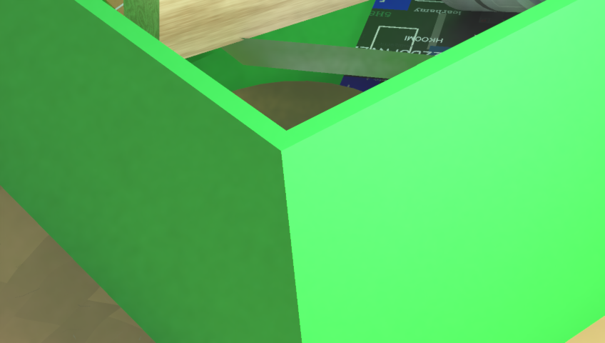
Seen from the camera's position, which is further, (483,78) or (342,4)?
(342,4)

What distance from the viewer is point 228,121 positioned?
0.521 m

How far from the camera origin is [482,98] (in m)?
0.557

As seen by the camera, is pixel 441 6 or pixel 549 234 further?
pixel 441 6

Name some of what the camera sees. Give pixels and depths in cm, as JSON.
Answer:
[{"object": "plate", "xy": [323, 58], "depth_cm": 74.8}]

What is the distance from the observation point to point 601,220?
0.667m

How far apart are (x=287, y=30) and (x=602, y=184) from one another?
395 mm

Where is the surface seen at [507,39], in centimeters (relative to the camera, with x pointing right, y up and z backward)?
(8.9, 5.7, -54.9)

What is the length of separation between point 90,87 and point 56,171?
0.121 meters

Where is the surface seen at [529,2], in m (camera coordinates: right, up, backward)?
(0.157, 0.117, -0.875)

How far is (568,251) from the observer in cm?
66.1

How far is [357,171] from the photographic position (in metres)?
0.527

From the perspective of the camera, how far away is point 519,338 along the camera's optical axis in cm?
67.0

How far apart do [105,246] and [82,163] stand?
0.056m

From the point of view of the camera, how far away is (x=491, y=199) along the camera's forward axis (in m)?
0.596

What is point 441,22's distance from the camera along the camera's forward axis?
0.953 meters

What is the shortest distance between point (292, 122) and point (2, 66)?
0.197 m

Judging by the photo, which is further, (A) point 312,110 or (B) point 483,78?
(A) point 312,110
